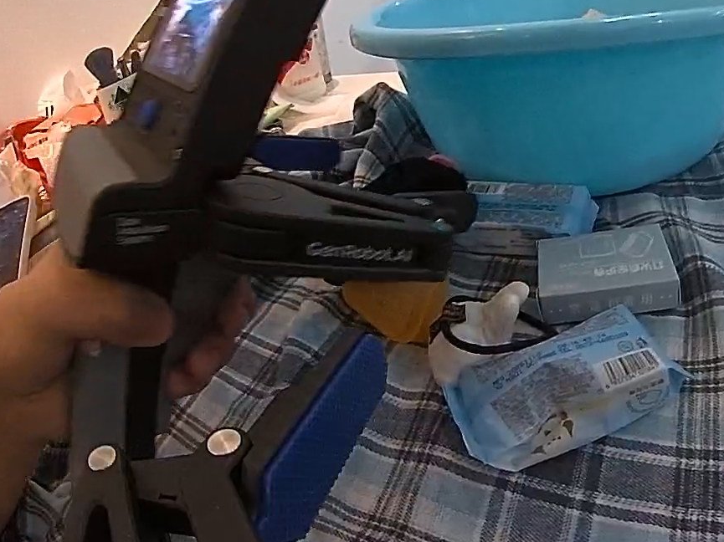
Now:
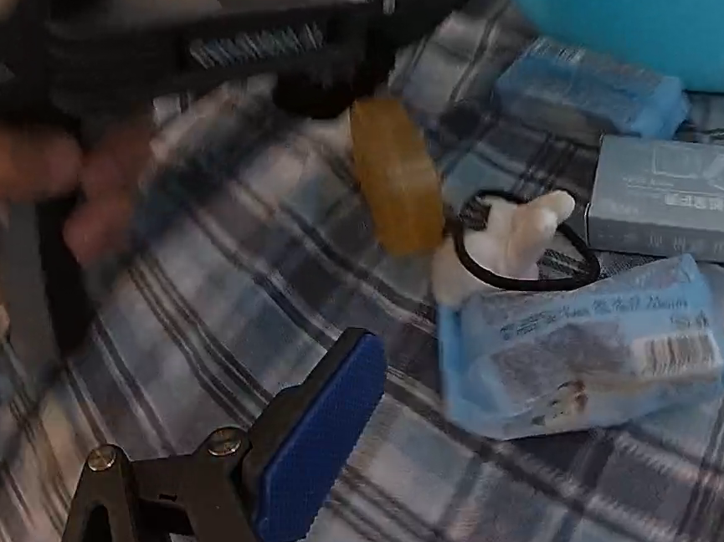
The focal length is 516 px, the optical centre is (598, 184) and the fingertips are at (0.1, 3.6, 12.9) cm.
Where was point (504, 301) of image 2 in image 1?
[491, 364]
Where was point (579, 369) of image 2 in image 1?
[559, 400]
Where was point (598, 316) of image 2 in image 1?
[564, 354]
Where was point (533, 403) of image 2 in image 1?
[531, 431]
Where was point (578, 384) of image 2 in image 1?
[562, 413]
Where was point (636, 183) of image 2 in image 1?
[570, 267]
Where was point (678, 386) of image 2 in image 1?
[637, 395]
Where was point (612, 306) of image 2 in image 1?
[572, 346]
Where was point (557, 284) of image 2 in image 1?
[527, 343]
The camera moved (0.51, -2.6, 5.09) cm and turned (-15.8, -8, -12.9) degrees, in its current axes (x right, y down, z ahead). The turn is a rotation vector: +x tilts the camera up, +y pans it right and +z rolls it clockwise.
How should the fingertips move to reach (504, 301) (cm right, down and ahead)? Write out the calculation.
In image 1: (491, 364)
Lens distortion: small
With the camera's turn undone = (491, 364) rotated by (15.8, 8, 12.9) degrees = (548, 196)
Parallax in y = 196 - 301 = -105 px
Pixels from centre = 196 - 184 = 12 px
Depth = (focal length * move down - pixels from centre * move ahead) / parallax = (516 * (-2.6) - 12 * 5.09) / (-105) = (-1341.6 - 61.08) / (-105) = -1402.68 / (-105) = 13.4 cm
Right of the camera = (x - centre x) * depth / focal length = (504 - 598) * 13.4 / 516 = -2.4 cm
Down from the camera = (y - centre y) * depth / focal length = (301 - 184) * 13.4 / 516 = 3.0 cm
From the fingertips = (right, down, depth) - fingertips = (-2.4, 3.0, 13.4) - (0.1, 3.6, 12.9) = (-2.5, -0.6, 0.5) cm
Between the fingers? maybe
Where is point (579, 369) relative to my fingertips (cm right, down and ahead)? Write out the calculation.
In image 1: (559, 400)
Lens distortion: small
With the camera's turn undone = (559, 400) rotated by (15.8, 8, 12.9) degrees = (603, 242)
Parallax in y = 242 - 369 = -127 px
Pixels from centre = 242 - 184 = 58 px
Depth = (focal length * move down - pixels from centre * move ahead) / parallax = (516 * (-2.6) - 58 * 5.09) / (-127) = (-1341.6 - 295.22) / (-127) = -1636.82 / (-127) = 12.9 cm
Right of the camera: about -0.5 cm
Down from the camera: about 4.9 cm
From the fingertips = (right, down, depth) - fingertips = (-0.5, 4.9, 12.9) - (0.1, 3.6, 12.9) = (-0.6, 1.3, 0.0) cm
Between the fingers? maybe
